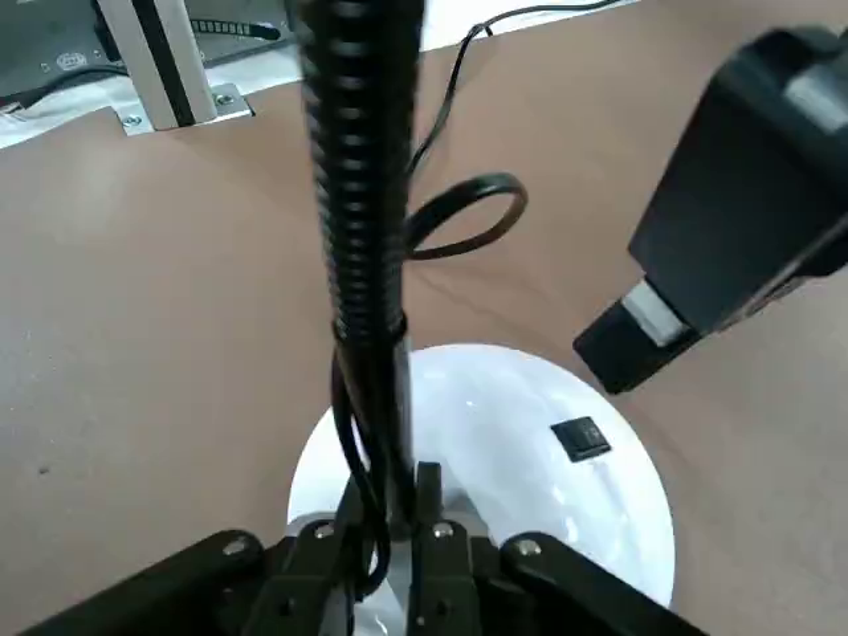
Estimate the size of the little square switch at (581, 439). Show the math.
Physical span ≈ 1.6 cm
Edge pixels: (570, 420), (593, 457)
Apparent span = √((593 - 570)² + (457 - 420)²) = 44 px
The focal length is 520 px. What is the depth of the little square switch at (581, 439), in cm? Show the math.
Distance from the camera = focal length · physical span / apparent span = 520 · 1.6 / 44 = 18.9 cm
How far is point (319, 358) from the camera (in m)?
0.236
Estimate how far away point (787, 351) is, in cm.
25.1
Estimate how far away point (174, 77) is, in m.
0.304
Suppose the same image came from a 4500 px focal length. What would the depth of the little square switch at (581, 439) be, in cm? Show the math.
Distance from the camera = focal length · physical span / apparent span = 4500 · 1.6 / 44 = 163.6 cm
